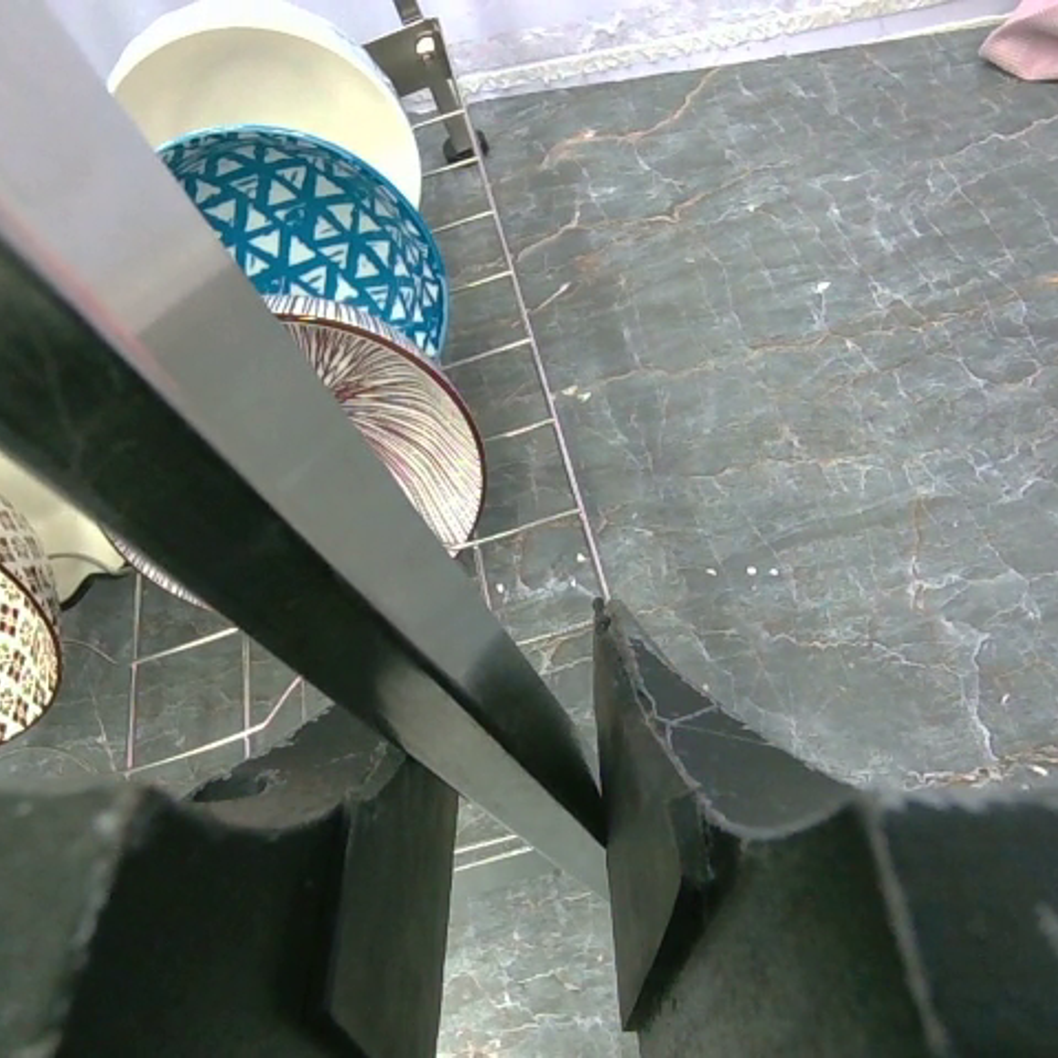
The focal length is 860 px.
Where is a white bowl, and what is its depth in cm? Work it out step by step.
Position in the image: (217, 65)
Edge pixels: (123, 52), (403, 114)
Size in pixels = √((403 − 123)² + (114 − 52)²) = 287 px
Physical size ≈ 9.2 cm
Distance from the camera = focal length × physical size / size in pixels = 860 × 9.2 / 287 = 27.6 cm
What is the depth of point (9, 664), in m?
0.262
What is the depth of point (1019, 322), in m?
0.315
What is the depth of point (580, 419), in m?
0.345
